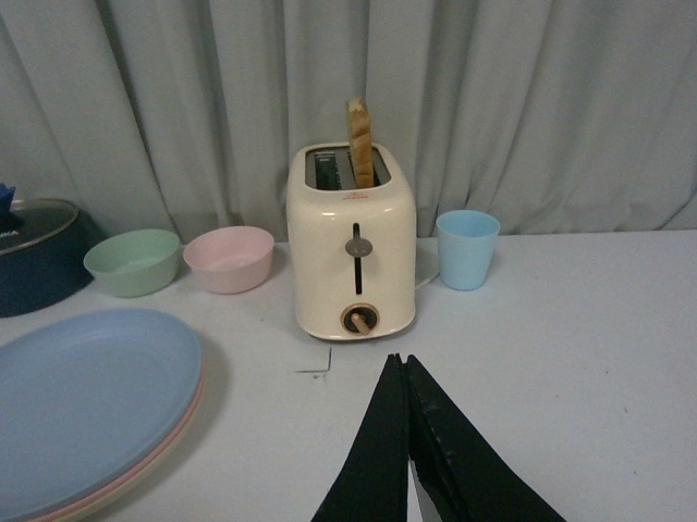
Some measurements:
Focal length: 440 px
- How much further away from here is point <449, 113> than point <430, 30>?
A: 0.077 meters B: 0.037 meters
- A: 0.077 meters
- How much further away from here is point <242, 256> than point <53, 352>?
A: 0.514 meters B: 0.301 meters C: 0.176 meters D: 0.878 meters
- C: 0.176 meters
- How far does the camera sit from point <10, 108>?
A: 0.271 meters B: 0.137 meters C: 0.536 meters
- C: 0.536 meters
